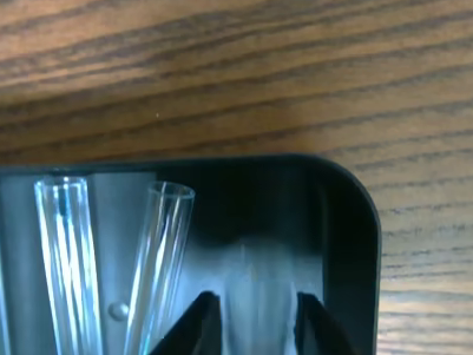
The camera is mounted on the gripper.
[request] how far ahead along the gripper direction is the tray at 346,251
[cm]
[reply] 4.2
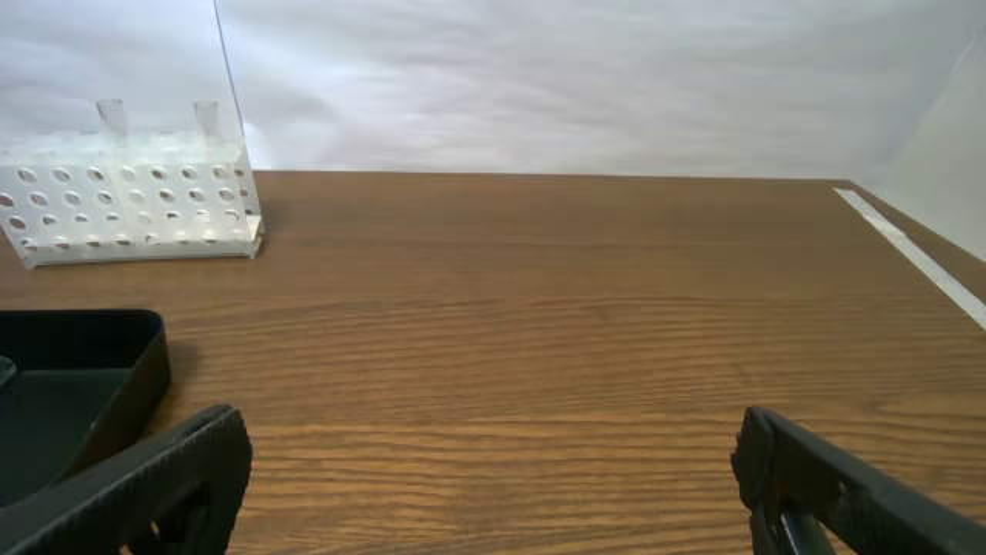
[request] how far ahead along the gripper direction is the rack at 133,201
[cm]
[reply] 28.0
